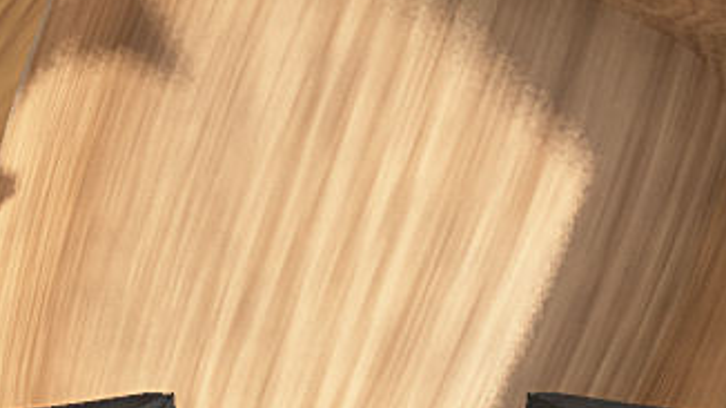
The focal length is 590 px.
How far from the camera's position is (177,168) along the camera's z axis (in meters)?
0.250

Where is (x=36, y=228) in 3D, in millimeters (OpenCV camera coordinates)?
(-136, 9, 222)

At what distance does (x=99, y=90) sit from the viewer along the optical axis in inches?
9.37

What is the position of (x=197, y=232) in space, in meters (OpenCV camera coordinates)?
(-0.073, 0.012, 0.253)

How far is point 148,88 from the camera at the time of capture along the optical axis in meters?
0.248

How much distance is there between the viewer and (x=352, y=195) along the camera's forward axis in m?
0.251

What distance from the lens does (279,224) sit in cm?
25.2

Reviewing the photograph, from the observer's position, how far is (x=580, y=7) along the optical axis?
0.244 m

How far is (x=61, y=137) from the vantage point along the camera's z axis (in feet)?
0.719

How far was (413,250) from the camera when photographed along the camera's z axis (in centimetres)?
25.3

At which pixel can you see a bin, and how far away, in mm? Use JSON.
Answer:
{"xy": [381, 168], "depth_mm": 250}
